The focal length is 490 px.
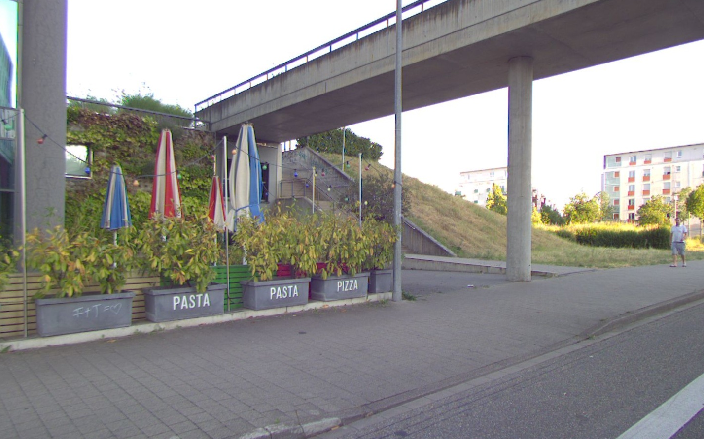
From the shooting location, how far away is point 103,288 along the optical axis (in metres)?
5.96

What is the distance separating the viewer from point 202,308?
6.67 metres

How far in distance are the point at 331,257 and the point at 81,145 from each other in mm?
14709

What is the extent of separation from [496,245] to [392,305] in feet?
53.9

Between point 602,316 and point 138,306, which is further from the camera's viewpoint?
point 602,316

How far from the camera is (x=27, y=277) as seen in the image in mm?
5778

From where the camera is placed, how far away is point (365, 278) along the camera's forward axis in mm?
8638

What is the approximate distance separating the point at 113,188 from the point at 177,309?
35.2ft

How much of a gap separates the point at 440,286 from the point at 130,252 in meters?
6.73

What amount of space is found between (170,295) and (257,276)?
1381mm

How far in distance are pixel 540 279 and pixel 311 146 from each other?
17.7m

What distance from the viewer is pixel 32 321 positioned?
5751 mm

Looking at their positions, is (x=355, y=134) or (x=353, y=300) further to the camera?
(x=355, y=134)

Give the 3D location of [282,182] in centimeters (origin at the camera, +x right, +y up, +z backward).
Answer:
(-373, 188, -2620)

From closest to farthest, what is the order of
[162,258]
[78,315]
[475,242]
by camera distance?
[78,315]
[162,258]
[475,242]

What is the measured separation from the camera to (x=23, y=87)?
24.1ft

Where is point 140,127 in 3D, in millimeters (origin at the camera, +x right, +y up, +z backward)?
(-8395, 3531, -19490)

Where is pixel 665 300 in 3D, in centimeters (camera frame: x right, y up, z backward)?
(575, -144, -898)

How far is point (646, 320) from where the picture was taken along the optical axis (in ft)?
25.4

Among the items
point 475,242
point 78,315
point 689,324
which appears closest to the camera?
point 78,315

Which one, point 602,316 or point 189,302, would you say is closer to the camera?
point 189,302

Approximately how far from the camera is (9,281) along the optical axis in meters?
5.66

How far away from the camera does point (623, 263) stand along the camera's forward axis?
1699 centimetres
